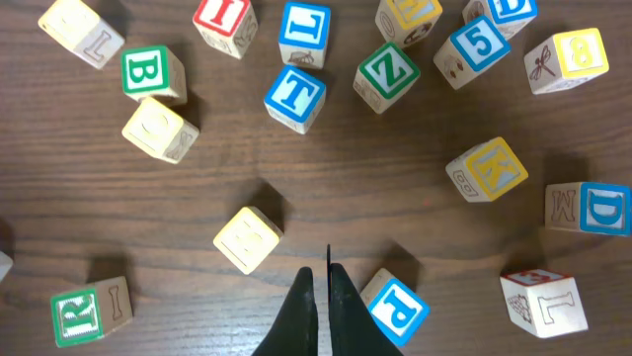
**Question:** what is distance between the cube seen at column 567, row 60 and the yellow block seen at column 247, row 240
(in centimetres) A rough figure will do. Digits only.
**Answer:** 23

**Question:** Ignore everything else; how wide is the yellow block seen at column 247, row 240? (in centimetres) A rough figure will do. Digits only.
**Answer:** 3

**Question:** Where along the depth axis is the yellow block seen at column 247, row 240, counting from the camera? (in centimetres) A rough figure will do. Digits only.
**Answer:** 19

